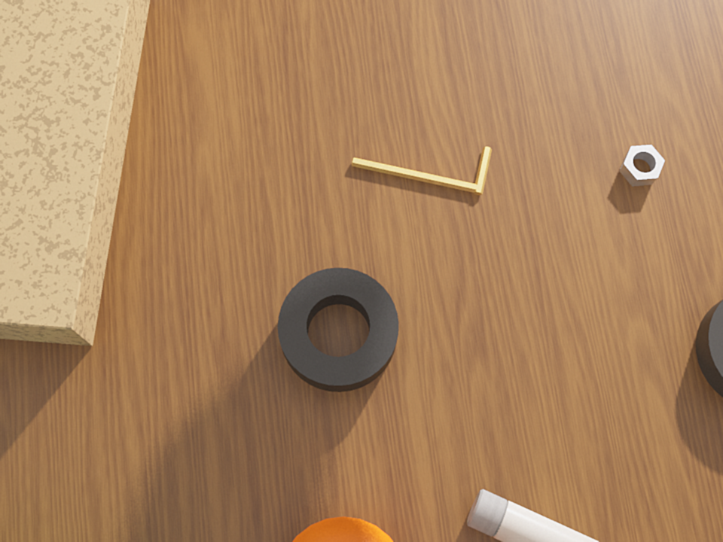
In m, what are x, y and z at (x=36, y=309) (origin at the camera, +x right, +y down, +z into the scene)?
(-0.157, 0.018, 0.458)

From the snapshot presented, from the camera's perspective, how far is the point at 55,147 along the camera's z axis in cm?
48.3

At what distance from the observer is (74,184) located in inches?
18.79

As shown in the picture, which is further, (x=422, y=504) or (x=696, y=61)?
(x=696, y=61)

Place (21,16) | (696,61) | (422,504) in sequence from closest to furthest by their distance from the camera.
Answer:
(422,504) → (21,16) → (696,61)

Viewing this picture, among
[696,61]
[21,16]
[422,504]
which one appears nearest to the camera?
[422,504]

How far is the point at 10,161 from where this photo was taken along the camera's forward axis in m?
0.481

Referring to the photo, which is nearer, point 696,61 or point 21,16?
point 21,16

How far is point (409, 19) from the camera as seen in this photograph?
55.0cm

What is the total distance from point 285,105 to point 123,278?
13.1 cm

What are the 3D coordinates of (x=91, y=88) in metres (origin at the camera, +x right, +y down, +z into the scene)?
(-0.140, -0.095, 0.493)

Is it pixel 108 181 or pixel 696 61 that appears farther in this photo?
pixel 696 61

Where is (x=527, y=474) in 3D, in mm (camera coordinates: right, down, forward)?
(83, 102, 475)

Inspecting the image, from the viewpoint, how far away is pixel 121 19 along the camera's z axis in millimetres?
505

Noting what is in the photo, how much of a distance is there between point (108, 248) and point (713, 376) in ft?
1.050

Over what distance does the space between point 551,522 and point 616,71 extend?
255mm

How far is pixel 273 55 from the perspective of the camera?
1.778 ft

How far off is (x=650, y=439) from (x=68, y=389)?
296 millimetres

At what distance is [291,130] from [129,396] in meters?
0.168

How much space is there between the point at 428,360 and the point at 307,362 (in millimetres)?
64

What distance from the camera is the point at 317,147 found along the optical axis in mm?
526

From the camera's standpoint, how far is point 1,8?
0.506 meters

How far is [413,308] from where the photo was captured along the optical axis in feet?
1.638
